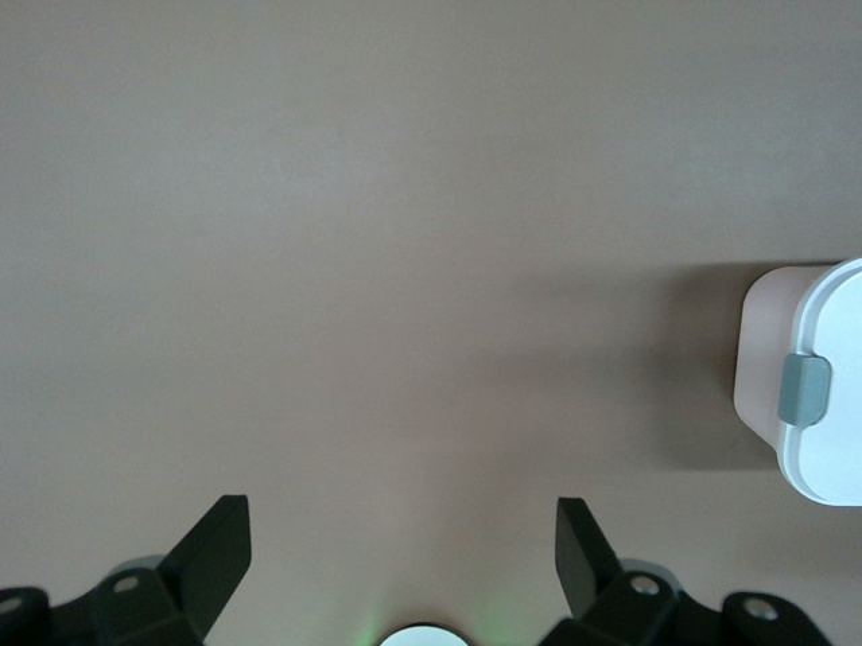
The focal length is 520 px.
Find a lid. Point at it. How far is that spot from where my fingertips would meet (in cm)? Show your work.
Where the fingertips would meet: at (402, 526), depth ~ 16.4 cm
Lid: at (822, 380), depth ~ 45.7 cm
Ahead = object depth - fingertip depth = 45.7 - 16.4 = 29.3 cm
Right of the fingertips ~ 35.2 cm
Down from the fingertips ~ -1.7 cm
Total distance = sqrt(ahead**2 + right**2 + down**2) = sqrt(29.3**2 + 35.2**2 + (-1.7)**2) = 45.8 cm
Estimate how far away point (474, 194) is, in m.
0.585
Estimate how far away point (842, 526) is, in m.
0.665
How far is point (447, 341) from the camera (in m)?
0.620
